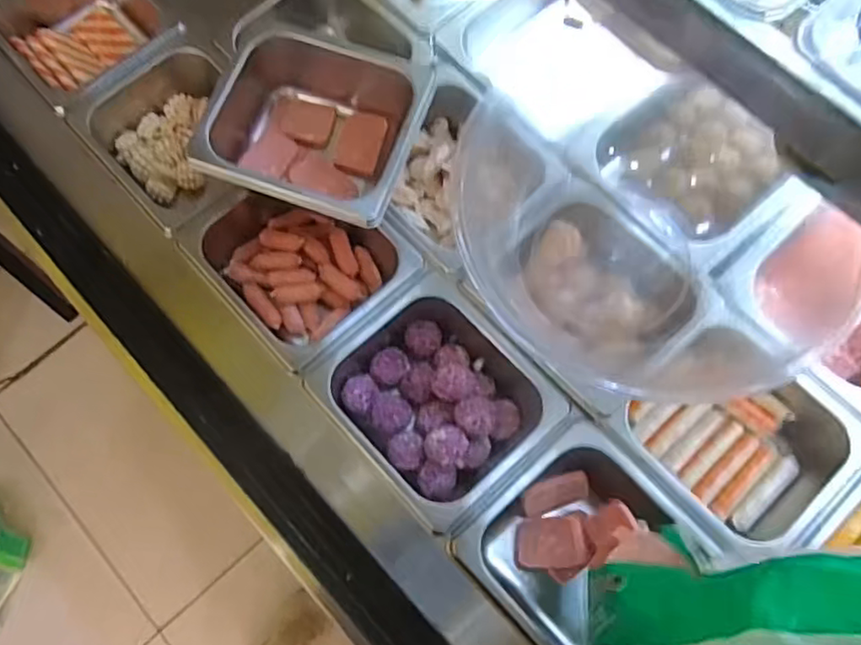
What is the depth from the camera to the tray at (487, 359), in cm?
55.1
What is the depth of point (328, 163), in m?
0.529
